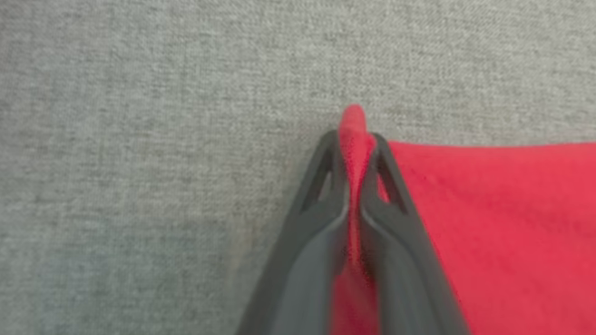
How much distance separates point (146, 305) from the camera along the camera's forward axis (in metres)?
0.101

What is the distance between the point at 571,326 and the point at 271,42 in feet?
0.353

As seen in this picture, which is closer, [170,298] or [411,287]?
[411,287]

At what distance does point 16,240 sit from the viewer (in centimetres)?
9.9

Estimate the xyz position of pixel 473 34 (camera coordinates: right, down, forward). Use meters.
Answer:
(0.051, -0.039, 0.121)

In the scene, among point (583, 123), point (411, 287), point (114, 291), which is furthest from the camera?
point (583, 123)

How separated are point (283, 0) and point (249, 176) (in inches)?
1.88

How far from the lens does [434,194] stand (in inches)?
4.43

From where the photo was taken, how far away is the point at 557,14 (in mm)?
126

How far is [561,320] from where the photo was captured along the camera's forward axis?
0.112 m

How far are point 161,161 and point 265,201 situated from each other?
0.084 feet

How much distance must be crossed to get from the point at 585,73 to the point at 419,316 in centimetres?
10.5

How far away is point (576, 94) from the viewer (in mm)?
123

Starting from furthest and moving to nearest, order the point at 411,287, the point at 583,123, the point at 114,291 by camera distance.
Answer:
the point at 583,123 > the point at 114,291 > the point at 411,287

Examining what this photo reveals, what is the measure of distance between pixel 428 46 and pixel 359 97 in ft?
0.086

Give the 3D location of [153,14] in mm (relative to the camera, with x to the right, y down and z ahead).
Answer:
(-36, -38, 109)

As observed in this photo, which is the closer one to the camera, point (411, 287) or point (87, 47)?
point (411, 287)

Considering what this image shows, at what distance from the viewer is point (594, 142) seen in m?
0.121

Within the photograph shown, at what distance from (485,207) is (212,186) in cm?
7.0

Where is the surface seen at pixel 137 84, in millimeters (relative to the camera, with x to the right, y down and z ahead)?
(-38, -20, 106)

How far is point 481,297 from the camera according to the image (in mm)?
111

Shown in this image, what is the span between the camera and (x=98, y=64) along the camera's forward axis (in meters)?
0.106
